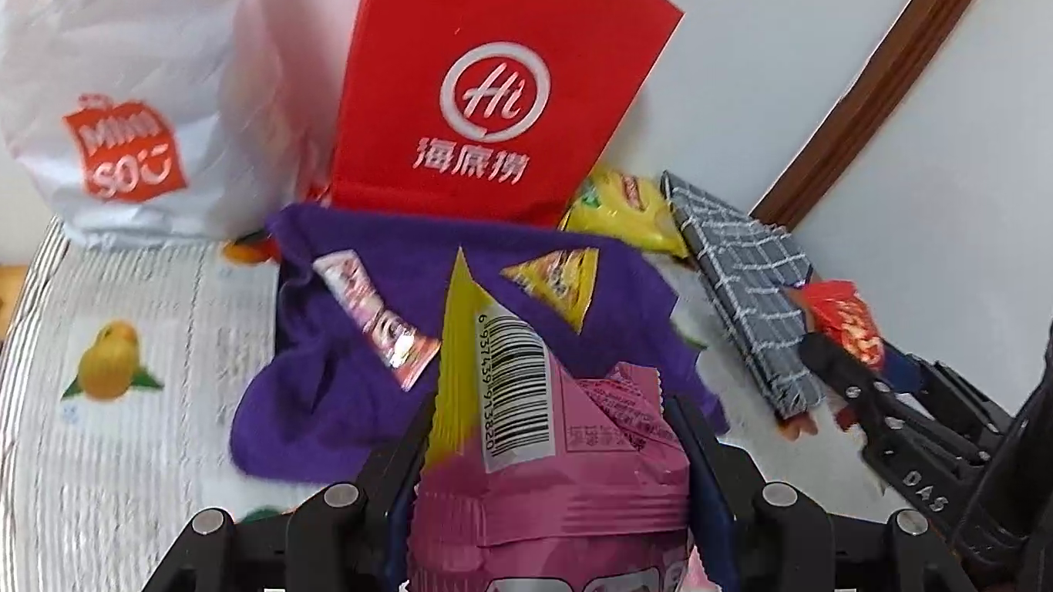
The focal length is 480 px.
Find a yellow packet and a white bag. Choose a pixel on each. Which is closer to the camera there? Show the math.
Yellow packet: pixel (560, 280), depth ≈ 39.9 cm
White bag: pixel (210, 145), depth ≈ 23.9 cm
Comparison: 23.9 < 39.9
Closer: white bag
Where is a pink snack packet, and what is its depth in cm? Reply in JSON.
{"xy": [402, 347], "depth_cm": 31.5}
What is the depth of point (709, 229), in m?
0.553
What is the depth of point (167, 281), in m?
0.272
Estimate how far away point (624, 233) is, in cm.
51.8
